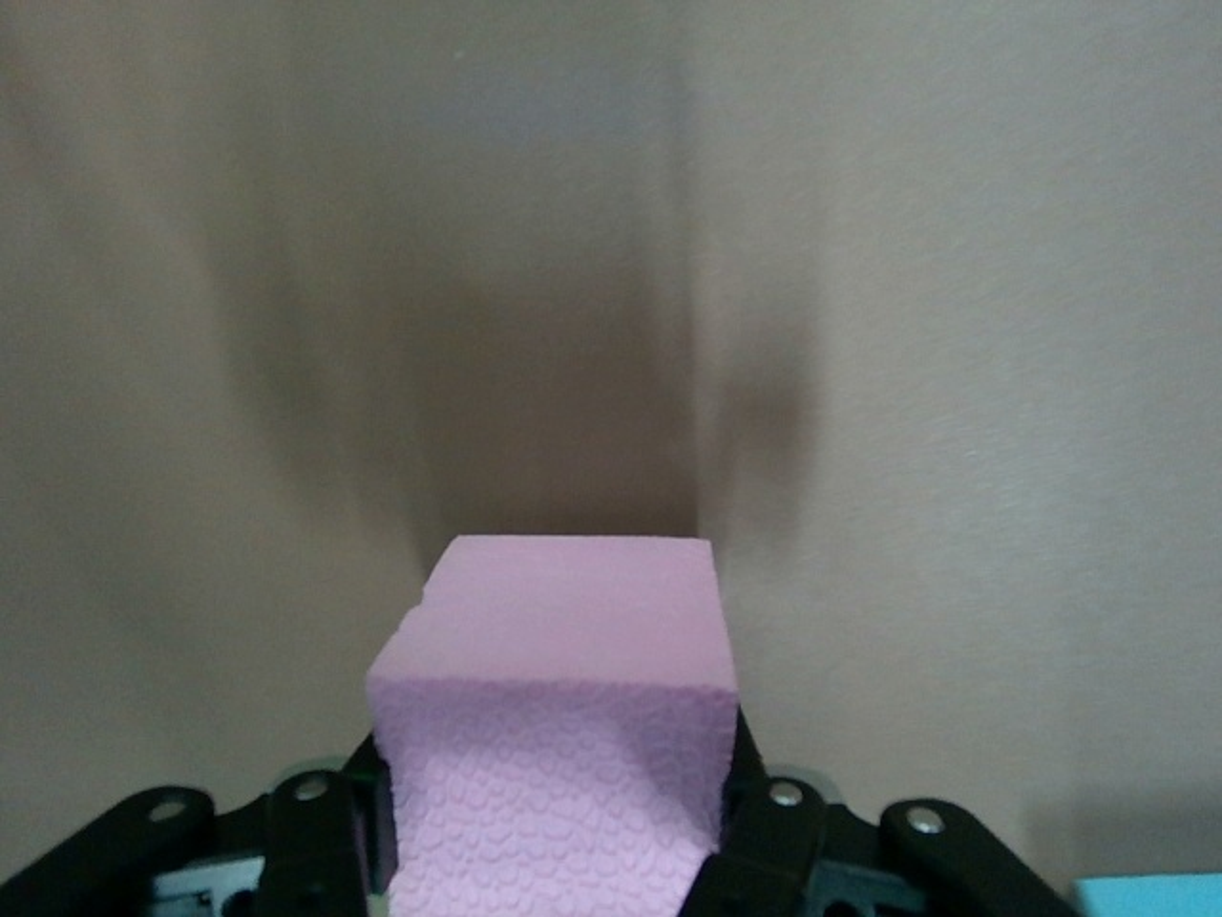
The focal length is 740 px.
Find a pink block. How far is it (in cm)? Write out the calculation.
Position in the image: (554, 696)
Edges: (375, 726), (734, 726)
Size in the image = 734 - 375 = 359 px
Real size ≈ 5.7 cm
Depth = focal length * real size / size in the image = 740 * 5.7 / 359 = 11.7 cm
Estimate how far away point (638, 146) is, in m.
0.161
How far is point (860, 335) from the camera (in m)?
0.163
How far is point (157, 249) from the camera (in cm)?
19.2
